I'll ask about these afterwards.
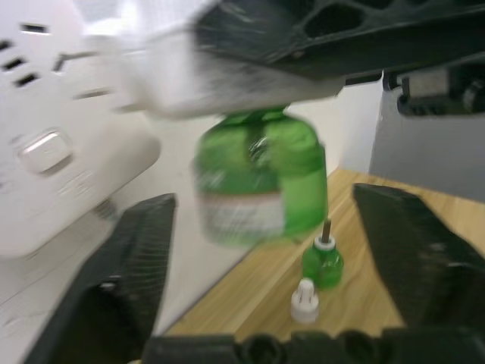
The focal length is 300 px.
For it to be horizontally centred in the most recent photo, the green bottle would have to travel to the left.
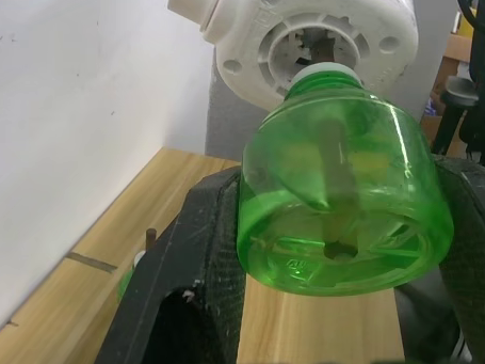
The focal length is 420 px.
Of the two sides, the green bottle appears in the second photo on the right.
